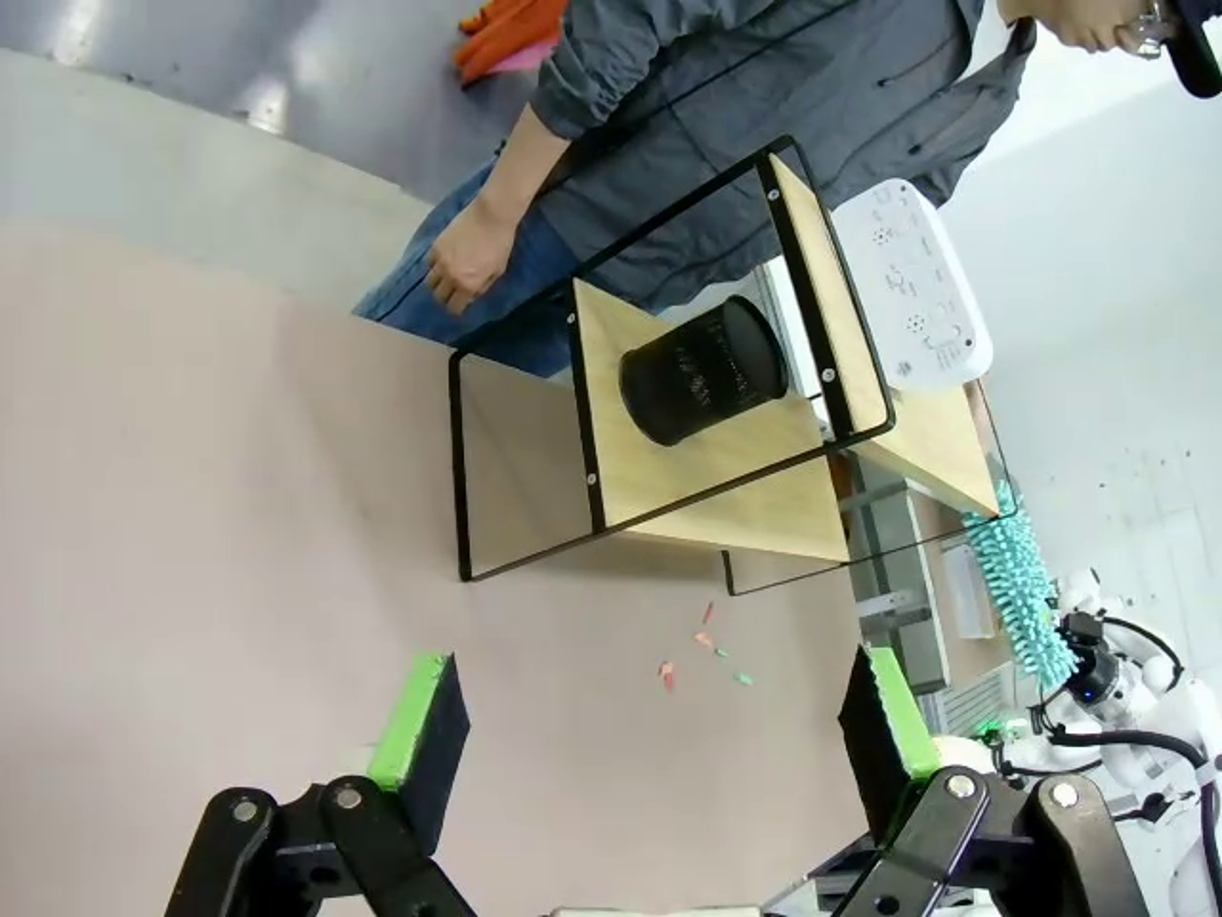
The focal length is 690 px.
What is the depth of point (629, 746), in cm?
62.3
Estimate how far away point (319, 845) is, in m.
0.084
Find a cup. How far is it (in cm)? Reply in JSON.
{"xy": [701, 369], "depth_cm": 47.4}
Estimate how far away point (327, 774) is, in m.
0.406
